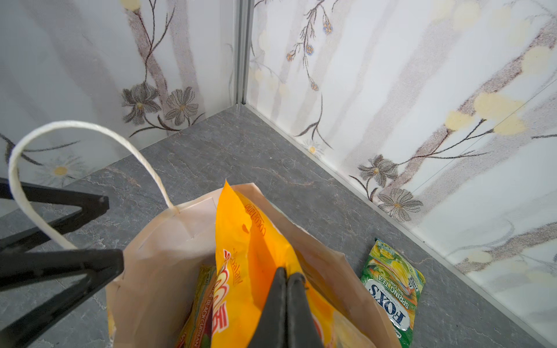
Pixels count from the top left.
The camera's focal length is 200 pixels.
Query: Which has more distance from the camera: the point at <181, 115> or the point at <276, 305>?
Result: the point at <181, 115>
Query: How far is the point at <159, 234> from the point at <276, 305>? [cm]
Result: approx. 16.4 cm
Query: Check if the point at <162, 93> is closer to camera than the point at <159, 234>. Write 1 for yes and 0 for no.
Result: 0
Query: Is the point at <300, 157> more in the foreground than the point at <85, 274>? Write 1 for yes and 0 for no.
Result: 0
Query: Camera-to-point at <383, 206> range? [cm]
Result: approx. 57.8 cm
